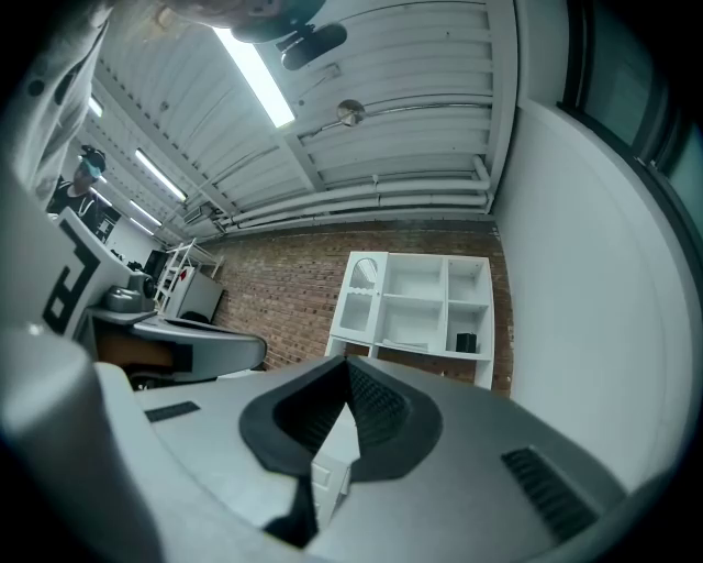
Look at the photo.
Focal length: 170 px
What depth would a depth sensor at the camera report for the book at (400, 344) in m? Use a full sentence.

Judging by eye, the book at (400, 344) is 0.9 m from the camera.

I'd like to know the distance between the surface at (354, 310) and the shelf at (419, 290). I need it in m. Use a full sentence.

The 3D distance between the surface at (354, 310) and the shelf at (419, 290) comes to 0.5 m.

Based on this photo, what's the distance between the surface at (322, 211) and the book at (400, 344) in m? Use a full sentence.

The distance separating the surface at (322, 211) and the book at (400, 344) is roughly 1.6 m.

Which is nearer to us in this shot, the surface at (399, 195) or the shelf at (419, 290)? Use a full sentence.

Comparing how far the surface at (399, 195) and the shelf at (419, 290) are from the camera, the nearer is the shelf at (419, 290).

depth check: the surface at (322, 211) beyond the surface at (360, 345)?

Yes

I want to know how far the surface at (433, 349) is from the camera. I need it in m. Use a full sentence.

The estimated depth of the surface at (433, 349) from the camera is 1.0 m.

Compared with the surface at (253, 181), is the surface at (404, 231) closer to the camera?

Yes

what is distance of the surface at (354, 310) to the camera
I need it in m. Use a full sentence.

The surface at (354, 310) appears at a camera distance of 1.1 m.

